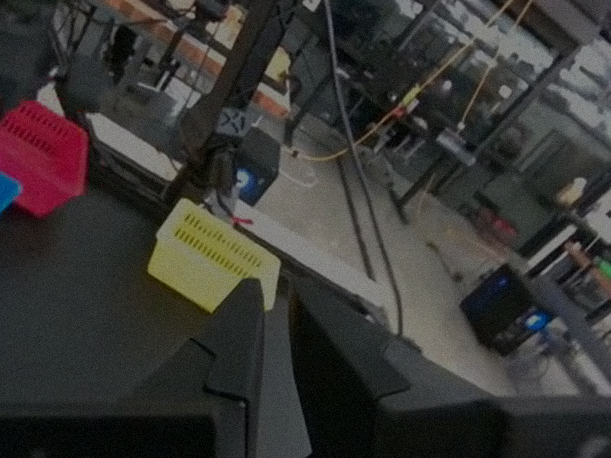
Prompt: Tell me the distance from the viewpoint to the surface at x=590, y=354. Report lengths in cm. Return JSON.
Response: {"value_cm": 315}

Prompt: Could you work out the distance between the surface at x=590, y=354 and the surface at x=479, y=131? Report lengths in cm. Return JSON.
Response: {"value_cm": 181}

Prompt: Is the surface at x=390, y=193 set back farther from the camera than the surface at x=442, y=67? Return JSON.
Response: {"value": true}

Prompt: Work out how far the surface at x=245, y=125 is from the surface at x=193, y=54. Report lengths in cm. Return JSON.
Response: {"value_cm": 100}

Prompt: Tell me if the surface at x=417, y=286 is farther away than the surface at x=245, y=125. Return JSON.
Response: {"value": true}

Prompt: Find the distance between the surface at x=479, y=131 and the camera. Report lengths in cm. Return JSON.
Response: {"value_cm": 405}

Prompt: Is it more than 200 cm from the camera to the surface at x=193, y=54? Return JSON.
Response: {"value": false}

